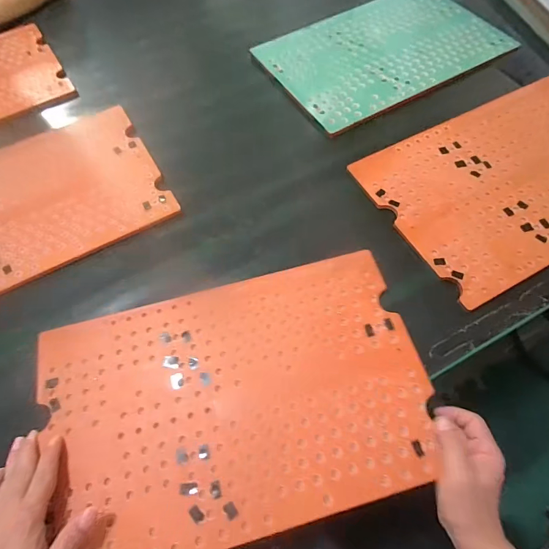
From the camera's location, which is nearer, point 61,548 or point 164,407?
point 61,548

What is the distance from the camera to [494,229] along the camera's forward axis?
0.49m

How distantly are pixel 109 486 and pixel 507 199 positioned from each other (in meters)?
0.61

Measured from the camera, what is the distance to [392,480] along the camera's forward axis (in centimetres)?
34.8

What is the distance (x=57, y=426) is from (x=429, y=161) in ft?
1.99

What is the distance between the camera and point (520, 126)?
0.58 metres

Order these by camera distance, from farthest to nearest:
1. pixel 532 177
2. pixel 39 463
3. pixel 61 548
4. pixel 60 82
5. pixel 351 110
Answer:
pixel 60 82 → pixel 351 110 → pixel 532 177 → pixel 39 463 → pixel 61 548

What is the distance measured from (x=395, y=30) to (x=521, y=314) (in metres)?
0.59

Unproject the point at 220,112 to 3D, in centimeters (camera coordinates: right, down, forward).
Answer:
(-8.9, -26.9, 62.5)

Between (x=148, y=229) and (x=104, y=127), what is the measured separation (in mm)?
248

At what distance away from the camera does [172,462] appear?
0.37m

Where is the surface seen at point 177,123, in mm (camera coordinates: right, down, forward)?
(-159, -249, 621)

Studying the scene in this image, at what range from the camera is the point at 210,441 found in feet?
1.24

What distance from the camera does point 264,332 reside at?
43.6cm

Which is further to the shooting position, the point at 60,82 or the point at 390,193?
the point at 60,82

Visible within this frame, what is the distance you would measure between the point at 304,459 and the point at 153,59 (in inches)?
31.00

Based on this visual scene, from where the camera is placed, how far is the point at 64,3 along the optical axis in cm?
89.6

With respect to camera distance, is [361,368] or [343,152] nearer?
[361,368]

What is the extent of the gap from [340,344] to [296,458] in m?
0.14

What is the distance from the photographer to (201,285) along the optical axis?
1.595 ft

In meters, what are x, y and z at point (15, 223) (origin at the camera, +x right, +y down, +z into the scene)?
(-0.373, -0.071, 0.541)

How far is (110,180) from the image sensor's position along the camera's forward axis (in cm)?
57.5

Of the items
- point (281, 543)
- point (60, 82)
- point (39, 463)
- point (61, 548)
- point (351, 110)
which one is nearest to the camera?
point (61, 548)
